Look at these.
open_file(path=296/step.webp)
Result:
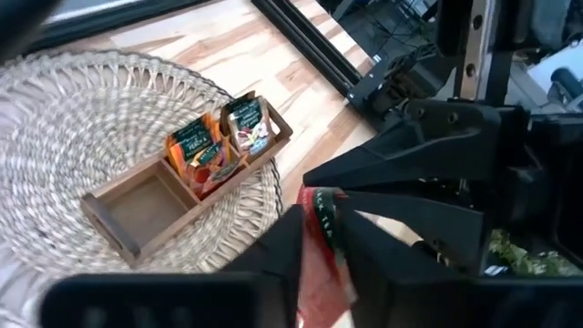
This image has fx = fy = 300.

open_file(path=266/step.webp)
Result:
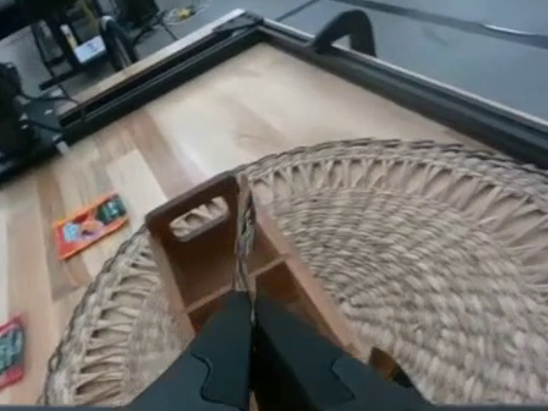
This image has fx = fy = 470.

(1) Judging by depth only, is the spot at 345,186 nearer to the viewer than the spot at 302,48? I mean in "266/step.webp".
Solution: Yes.
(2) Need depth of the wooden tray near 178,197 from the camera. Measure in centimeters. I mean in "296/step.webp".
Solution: Looks like 34.0 cm.
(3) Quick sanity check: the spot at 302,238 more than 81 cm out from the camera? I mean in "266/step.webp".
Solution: No.
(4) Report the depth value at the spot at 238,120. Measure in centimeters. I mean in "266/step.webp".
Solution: Somewhere near 52.1 cm.
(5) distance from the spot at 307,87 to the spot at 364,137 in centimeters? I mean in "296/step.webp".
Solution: Roughly 14.9 cm in a straight line.
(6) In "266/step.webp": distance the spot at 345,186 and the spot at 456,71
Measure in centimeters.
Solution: It's about 189.4 cm.
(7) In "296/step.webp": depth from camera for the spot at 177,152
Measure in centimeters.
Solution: Approximately 31.1 cm.
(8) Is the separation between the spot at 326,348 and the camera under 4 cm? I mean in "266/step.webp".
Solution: No.
